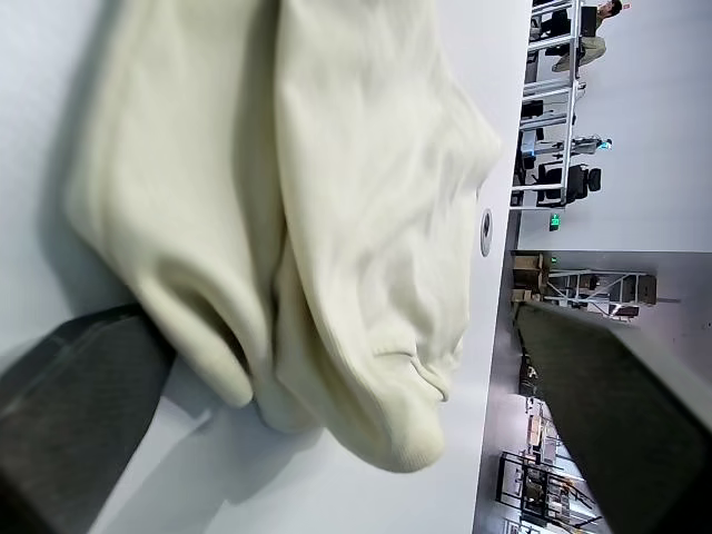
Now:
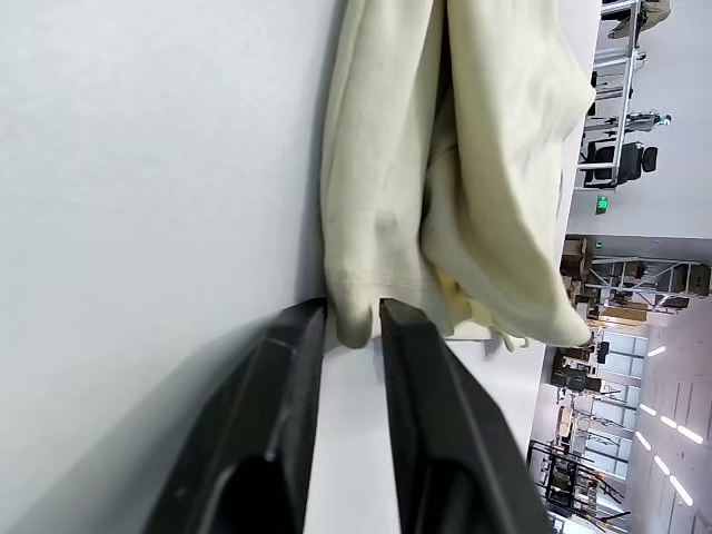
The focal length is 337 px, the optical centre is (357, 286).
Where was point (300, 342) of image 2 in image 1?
on the gripper
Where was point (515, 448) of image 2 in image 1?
on the gripper
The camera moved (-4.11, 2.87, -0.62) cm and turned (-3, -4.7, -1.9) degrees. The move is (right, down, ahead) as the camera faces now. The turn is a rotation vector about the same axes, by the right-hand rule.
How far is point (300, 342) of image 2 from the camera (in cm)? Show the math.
Same point in image 1: it moves with the camera, so can't triangulate
Estimated depth ≈ 7.6 cm
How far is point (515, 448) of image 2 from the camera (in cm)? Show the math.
Same point in image 1: it moves with the camera, so can't triangulate
Estimated depth ≈ 5.7 cm
